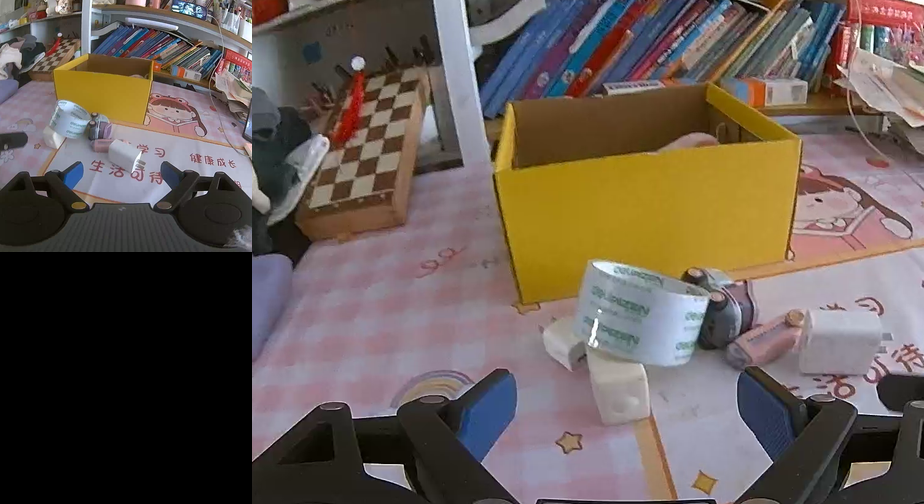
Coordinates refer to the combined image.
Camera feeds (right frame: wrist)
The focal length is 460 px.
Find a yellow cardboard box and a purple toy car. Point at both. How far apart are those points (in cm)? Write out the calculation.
Yellow cardboard box: pixel (646, 204), depth ≈ 34.0 cm
Purple toy car: pixel (722, 305), depth ≈ 30.1 cm
Gap across the image ≈ 8.8 cm
Depth gap = 34.0 − 30.1 = 3.9 cm
Distance = √(gap across the image² + depth gap²) = √(8.8² + 3.9²) = 9.6 cm
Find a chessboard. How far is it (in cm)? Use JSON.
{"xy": [366, 155], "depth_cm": 50.2}
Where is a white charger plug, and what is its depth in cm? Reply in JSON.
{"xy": [839, 343], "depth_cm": 27.2}
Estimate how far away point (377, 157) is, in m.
0.500
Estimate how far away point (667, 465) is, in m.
0.246
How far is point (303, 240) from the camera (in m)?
0.468
